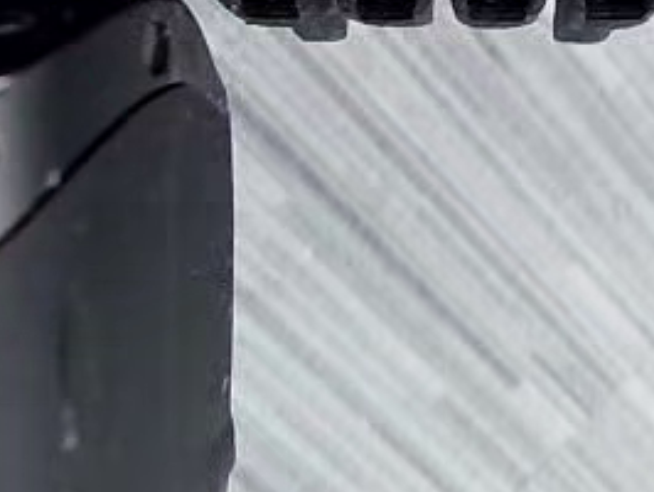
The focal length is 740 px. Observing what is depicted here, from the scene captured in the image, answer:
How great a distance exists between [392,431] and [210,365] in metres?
0.775

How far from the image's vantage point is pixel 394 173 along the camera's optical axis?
0.751m

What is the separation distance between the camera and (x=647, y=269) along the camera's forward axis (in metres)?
0.822

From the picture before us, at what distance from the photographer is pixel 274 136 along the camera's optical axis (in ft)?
2.373

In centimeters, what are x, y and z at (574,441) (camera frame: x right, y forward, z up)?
(28.2, 86.0, -22.2)

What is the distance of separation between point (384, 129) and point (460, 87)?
89mm

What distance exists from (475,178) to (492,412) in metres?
0.263

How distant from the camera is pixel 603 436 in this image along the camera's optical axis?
865 millimetres

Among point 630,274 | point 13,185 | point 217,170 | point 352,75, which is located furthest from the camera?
point 630,274

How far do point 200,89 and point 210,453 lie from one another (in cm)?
3.7

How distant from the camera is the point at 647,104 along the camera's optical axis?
774 mm

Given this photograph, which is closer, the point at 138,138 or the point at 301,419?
the point at 138,138

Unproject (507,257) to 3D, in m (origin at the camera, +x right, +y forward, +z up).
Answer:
(0.193, 0.793, -0.012)

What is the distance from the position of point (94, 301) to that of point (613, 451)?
3.016 ft

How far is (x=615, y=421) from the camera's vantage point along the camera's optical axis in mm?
862

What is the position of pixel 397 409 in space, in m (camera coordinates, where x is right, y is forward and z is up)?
(0.075, 0.816, -0.174)

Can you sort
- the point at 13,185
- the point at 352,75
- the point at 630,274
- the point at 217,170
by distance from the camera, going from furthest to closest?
the point at 630,274 → the point at 352,75 → the point at 217,170 → the point at 13,185

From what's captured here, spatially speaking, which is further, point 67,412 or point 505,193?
point 505,193

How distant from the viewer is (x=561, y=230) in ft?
2.607

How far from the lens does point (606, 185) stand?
79.0cm

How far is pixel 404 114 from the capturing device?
737mm

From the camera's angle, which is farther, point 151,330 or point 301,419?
point 301,419
